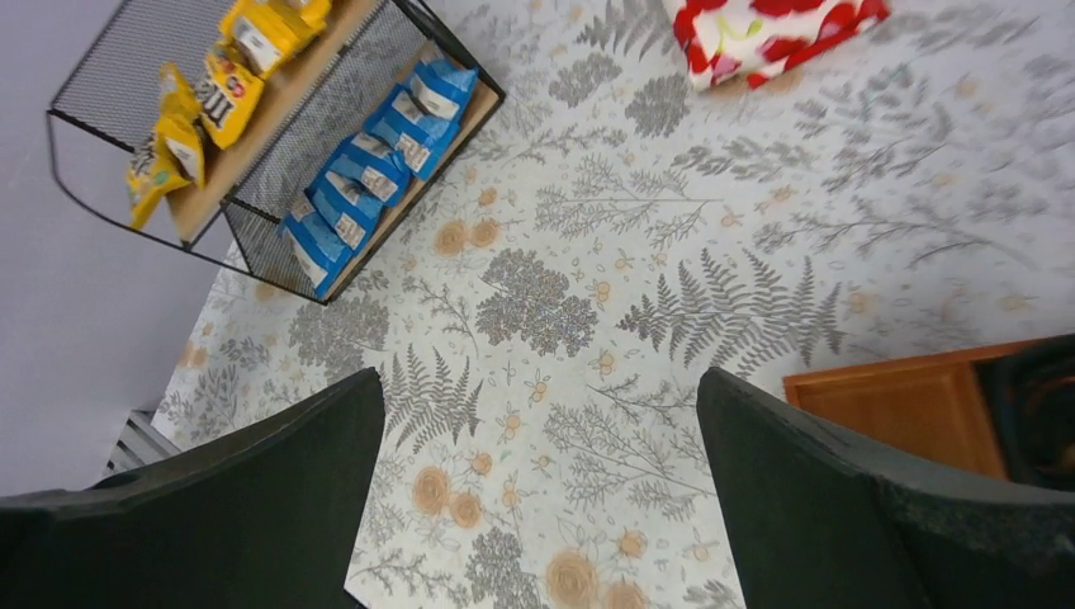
- gripper opening for the blue bag at column 322, row 254: 0.051 m.
- shallower of the blue bag at column 322, row 254 and the yellow candy bag at column 230, row 89: The yellow candy bag.
